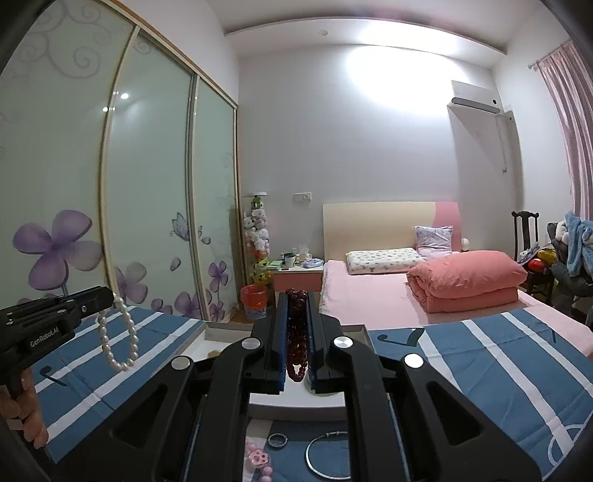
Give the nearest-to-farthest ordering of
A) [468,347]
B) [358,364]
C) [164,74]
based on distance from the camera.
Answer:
[358,364] → [468,347] → [164,74]

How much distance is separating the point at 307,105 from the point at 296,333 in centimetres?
252.1

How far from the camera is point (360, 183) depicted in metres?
2.154

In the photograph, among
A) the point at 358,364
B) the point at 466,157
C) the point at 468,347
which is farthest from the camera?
the point at 466,157

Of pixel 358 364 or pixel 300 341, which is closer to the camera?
pixel 358 364

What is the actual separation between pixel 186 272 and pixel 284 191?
1.262 m

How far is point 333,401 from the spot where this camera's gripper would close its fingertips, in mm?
218

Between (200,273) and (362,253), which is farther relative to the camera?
(362,253)

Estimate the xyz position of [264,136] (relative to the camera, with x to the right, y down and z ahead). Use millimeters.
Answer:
(-343, -1110, 2257)

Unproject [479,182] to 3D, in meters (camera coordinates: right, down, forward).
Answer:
(2.050, -0.654, 1.901)

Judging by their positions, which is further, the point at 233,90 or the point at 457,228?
the point at 233,90

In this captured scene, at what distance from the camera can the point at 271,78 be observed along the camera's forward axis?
216.1 cm

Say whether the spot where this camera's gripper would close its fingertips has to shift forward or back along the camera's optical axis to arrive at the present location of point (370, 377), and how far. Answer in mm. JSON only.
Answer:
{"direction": "back", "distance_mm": 70}

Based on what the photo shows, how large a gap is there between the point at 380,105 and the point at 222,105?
5.366ft

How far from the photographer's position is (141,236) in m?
1.058

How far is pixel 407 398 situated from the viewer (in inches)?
2.08

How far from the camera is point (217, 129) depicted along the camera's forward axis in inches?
73.90

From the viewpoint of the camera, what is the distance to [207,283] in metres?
1.711

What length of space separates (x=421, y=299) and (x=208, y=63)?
2.506m

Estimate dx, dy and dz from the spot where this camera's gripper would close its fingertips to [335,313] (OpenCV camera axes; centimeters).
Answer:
(20.4, 35.2, 104.5)

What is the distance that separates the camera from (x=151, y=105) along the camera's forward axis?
101.7 cm

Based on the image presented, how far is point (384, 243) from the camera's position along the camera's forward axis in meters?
2.096

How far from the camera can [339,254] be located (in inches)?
86.09

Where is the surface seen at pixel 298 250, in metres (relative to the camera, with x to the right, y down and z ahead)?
(0.016, 0.096, 2.310)

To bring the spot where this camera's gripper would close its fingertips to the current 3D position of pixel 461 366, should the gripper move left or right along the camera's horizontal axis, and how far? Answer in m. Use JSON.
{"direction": "right", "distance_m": 0.263}

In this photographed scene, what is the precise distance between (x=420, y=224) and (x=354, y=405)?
2.310m

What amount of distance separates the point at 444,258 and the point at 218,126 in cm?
216.2
